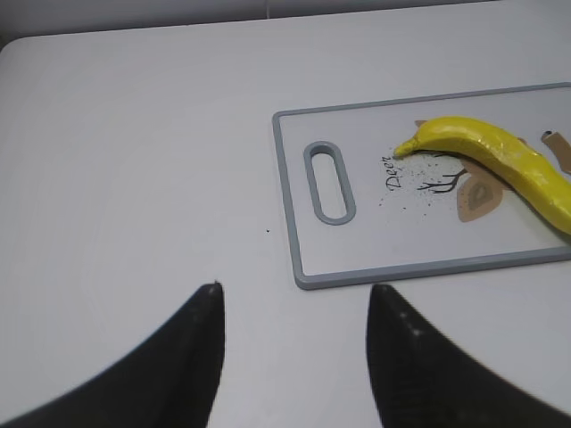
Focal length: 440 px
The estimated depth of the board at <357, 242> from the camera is 375 millimetres.
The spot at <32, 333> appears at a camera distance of 337 millimetres.
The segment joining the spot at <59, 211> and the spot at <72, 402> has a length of 385 millimetres.
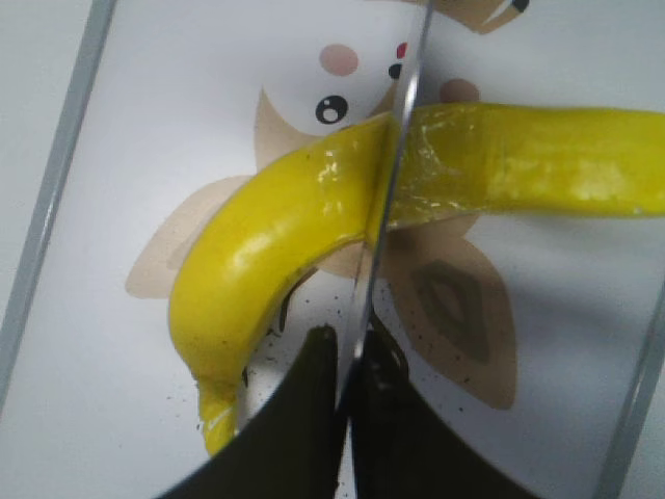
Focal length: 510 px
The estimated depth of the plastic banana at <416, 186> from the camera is 125 millimetres.
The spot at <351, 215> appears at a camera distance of 125 millimetres.
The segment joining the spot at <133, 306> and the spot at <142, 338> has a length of 10 millimetres.
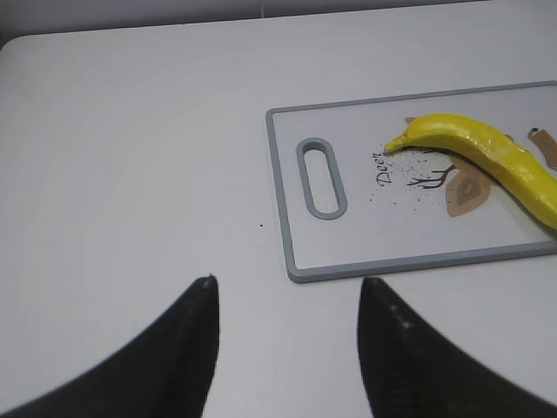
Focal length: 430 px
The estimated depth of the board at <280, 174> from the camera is 421 millimetres.
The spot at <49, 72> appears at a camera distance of 538 millimetres.
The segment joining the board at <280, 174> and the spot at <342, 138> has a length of 81 millimetres.
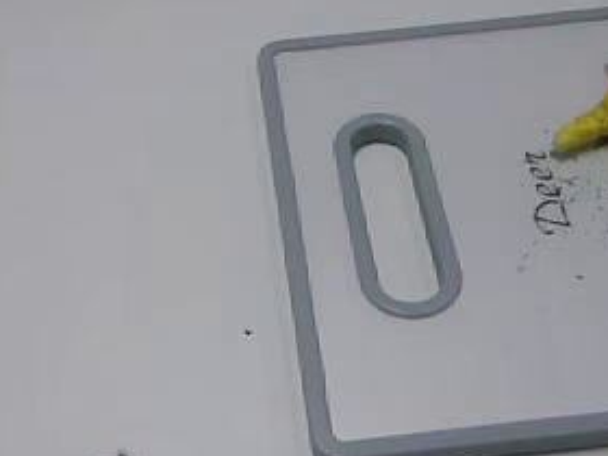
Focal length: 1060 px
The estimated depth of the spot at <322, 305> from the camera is 391 millimetres.
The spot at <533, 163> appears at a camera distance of 434 millimetres.
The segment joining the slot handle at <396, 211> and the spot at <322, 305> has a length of 55 millimetres.
